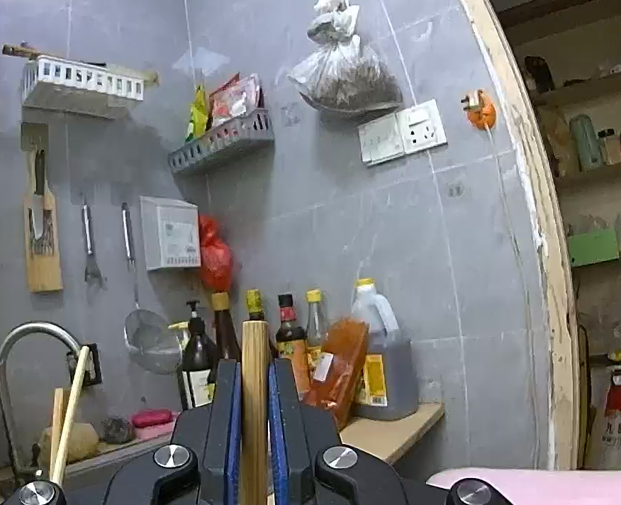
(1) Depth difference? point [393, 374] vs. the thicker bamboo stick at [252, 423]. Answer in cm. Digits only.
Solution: 60.8
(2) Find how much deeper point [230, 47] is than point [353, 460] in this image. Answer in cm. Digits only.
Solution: 96.1
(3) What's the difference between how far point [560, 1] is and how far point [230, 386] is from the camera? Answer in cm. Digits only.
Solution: 144.7
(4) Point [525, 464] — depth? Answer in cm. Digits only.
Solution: 65.3
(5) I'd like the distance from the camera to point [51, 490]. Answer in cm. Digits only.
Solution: 6.0
